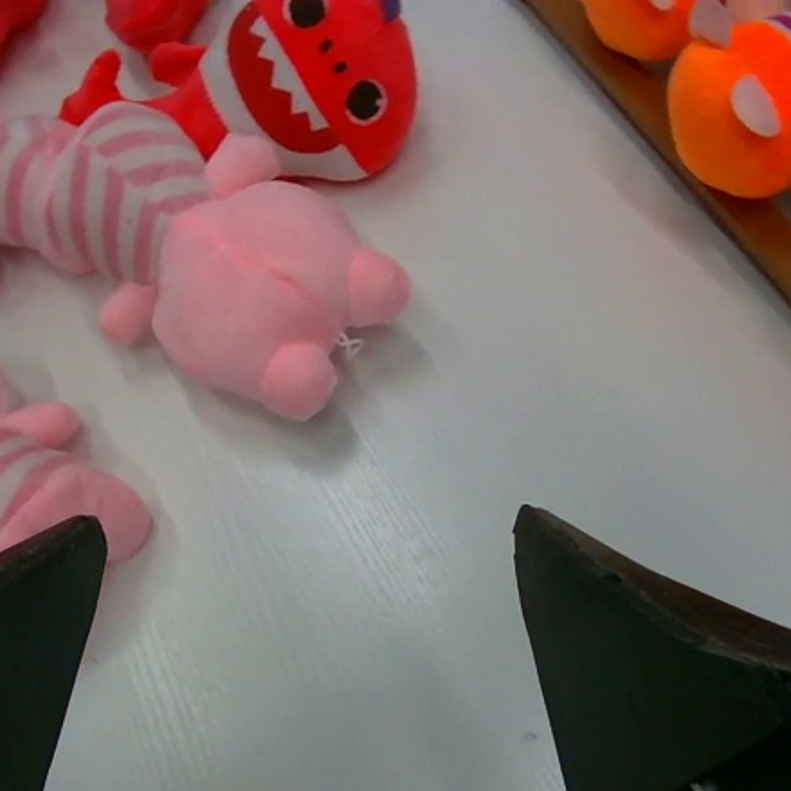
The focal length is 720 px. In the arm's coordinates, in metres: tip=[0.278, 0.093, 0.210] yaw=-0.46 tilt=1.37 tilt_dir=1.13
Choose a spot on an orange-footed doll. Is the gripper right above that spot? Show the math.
Orange-footed doll: pixel (782, 94)
Going straight down, the gripper lands at: (370, 685)
Offset right in the image ≈ 0.198 m
Offset up in the image ≈ 0.225 m
Image right, in the arm's axes = (cos(yaw), sin(yaw)) = (cos(-0.46), sin(-0.46)) = (0.896, -0.444)
Image up, in the arm's axes = (-sin(yaw), cos(yaw)) = (0.444, 0.896)
Move = offset right * image right + offset up * image up = 0.198 * (0.896, -0.444) + 0.225 * (0.444, 0.896) = (0.277, 0.114) m
Target = tip + move = (0.278, 0.093) + (0.277, 0.114) = (0.555, 0.207) m
Distance to move = sqrt(0.277^2 + 0.114^2) = 0.300 m
Lined up (within 0.02 m)? 0.300 >= 0.02, so no
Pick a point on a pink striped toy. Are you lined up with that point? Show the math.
Pink striped toy: pixel (249, 274)
Going straight down, the gripper lands at: (370, 685)
Offset right in the image ≈ -0.045 m
Offset up in the image ≈ 0.171 m
Image right, in the arm's axes = (cos(yaw), sin(yaw)) = (cos(-0.46), sin(-0.46)) = (0.896, -0.444)
Image up, in the arm's axes = (-sin(yaw), cos(yaw)) = (0.444, 0.896)
Move = offset right * image right + offset up * image up = -0.045 * (0.896, -0.444) + 0.171 * (0.444, 0.896) = (0.036, 0.173) m
Target = tip + move = (0.278, 0.093) + (0.036, 0.173) = (0.314, 0.266) m
Distance to move = sqrt(0.036^2 + 0.173^2) = 0.177 m
Lined up (within 0.02 m)? 0.177 >= 0.02, so no
